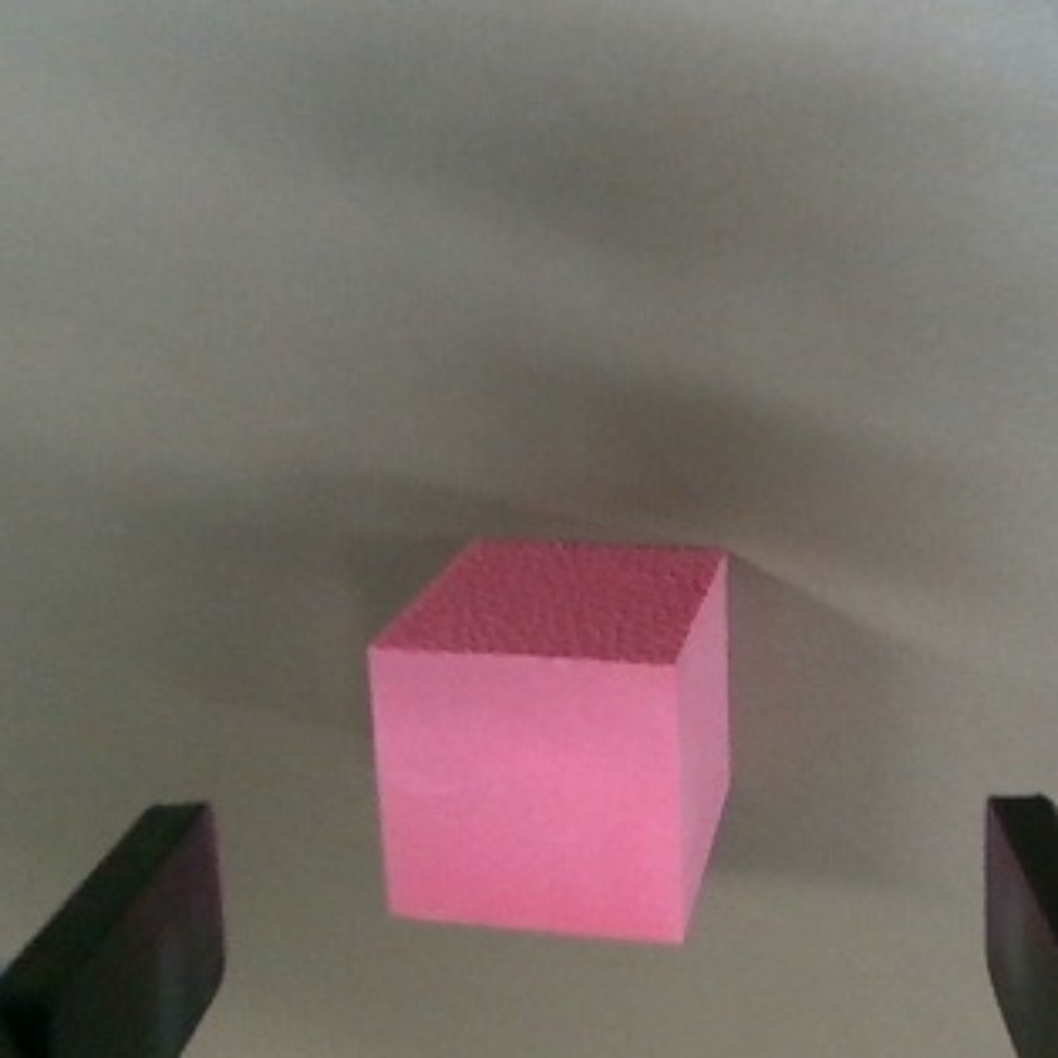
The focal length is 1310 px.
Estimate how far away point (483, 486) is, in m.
0.299
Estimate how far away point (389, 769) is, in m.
0.249
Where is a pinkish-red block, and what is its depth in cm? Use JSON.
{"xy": [554, 685], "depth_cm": 24.0}
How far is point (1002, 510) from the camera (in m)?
0.275
